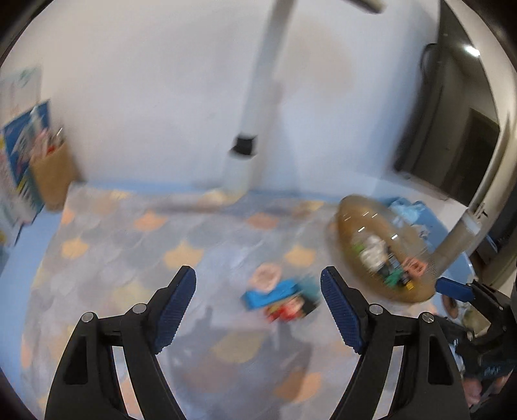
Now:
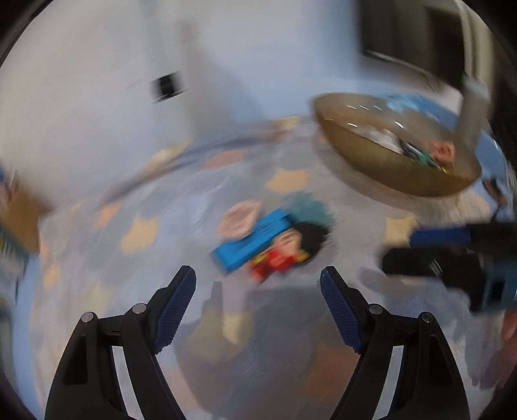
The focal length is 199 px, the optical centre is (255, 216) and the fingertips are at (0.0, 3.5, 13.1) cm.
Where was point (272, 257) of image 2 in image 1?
[283, 311]
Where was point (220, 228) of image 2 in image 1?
[254, 281]
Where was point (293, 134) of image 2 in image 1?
[314, 217]
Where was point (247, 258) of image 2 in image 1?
[264, 305]
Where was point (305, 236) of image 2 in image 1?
[305, 303]
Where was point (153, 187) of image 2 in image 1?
[202, 221]
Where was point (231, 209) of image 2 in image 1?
[261, 267]
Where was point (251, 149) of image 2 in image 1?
[282, 220]
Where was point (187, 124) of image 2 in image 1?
[246, 182]
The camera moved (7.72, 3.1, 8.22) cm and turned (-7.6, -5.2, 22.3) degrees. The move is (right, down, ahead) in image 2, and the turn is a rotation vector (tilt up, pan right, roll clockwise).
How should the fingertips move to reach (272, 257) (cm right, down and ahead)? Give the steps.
Same point in image 1: (283, 311)
Lens distortion: too large to triangulate
Estimated depth ≈ 14.7 cm
Right of the camera = (x - centre x) * depth / focal length = (272 - 255) * 14.7 / 199 = 1.3 cm
Down from the camera = (y - centre y) * depth / focal length = (257 - 216) * 14.7 / 199 = 3.0 cm
From the fingertips = (right, down, depth) - fingertips = (1.3, 3.0, 14.7) - (0.0, 3.5, 13.1) = (1.3, -0.5, 1.6) cm
If I closed now, would that point be between the fingertips? no
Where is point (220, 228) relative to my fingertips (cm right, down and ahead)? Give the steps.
Same point in image 1: (254, 281)
Lens distortion: small
Without the rotation = (254, 281) rotated by (7.6, 5.2, -22.3) degrees = (291, 246)
Shift in x = 291 - 220 = 71 px
Pixels from centre = 291 - 255 = 36 px
Depth = (focal length * move right - pixels from centre * move ahead) / shift = (199 * 7.72 - 36 * 8.22) / 71 = (1536.28 - 295.92) / 71 = 1240.36 / 71 = 17.5 cm
Right of the camera = (x - centre x) * depth / focal length = (220 - 255) * 17.5 / 199 = -3.1 cm
Down from the camera = (y - centre y) * depth / focal length = (228 - 216) * 17.5 / 199 = 1.1 cm
From the fingertips = (right, down, depth) - fingertips = (-3.1, 1.1, 17.5) - (0.0, 3.5, 13.1) = (-3.1, -2.4, 4.4) cm
If I closed now, would that point be between the fingertips? no
